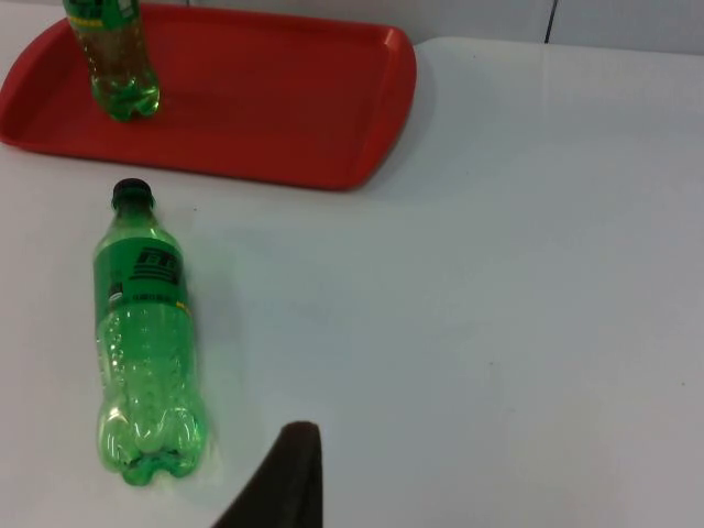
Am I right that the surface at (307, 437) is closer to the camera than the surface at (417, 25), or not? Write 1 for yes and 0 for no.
1
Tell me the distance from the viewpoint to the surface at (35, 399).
Estimated at 45 cm.
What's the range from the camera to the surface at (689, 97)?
66 cm, roughly.
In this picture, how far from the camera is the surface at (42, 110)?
64 cm.
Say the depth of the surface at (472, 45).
Maybe 72 cm.
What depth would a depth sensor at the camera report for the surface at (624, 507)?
40 cm, roughly.
